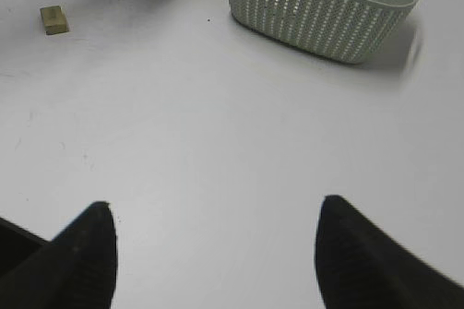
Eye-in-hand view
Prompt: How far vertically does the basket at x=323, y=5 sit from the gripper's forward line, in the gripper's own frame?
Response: up: 1 centimeter

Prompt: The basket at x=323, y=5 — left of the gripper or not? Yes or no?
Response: no

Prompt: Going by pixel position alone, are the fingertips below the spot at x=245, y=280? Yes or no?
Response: no

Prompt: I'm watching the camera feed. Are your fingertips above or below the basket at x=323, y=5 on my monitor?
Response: below

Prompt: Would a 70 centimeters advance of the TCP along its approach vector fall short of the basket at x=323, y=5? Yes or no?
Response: no

